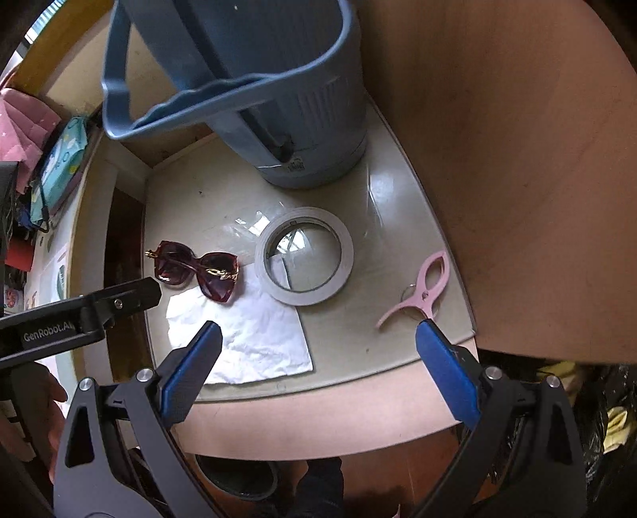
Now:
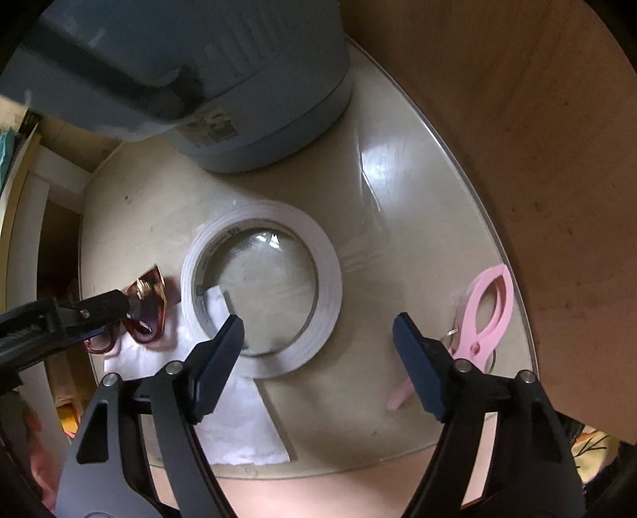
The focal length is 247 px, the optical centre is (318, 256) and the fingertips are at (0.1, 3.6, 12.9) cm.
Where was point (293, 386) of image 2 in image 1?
[320, 313]
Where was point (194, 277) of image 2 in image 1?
[265, 248]
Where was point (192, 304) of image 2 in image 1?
[263, 263]
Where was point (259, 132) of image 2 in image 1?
[315, 169]
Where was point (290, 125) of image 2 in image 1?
[332, 166]
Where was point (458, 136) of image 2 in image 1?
[428, 178]
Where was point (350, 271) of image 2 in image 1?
[358, 249]
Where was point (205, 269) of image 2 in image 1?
[271, 243]
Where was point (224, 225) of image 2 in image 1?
[287, 219]
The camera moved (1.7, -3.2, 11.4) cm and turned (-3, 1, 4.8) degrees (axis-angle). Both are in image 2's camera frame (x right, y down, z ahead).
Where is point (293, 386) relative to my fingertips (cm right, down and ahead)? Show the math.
Same point in image 1: (320, 313)
Lens distortion: too large to triangulate
Depth ≈ 13.1 cm
Right of the camera ≈ -1.5 cm
Down from the camera ≈ 7.7 cm
From the fingertips = (right, down, depth) − fingertips = (-1.5, 7.7, 13.1) − (0.1, 3.6, 12.9) = (-1.6, 4.1, 0.2) cm
Is that point where the fingertips would close? no
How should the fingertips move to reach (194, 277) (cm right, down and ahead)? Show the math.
Same point in image 1: (265, 248)
Lens distortion: too large to triangulate
Depth ≈ 14.3 cm
Right of the camera ≈ -8.0 cm
Down from the camera ≈ 1.4 cm
From the fingertips = (right, down, depth) − fingertips = (-8.0, 1.4, 14.3) − (0.1, 3.6, 12.9) = (-8.1, -2.2, 1.4) cm
Is that point where the fingertips would close? no
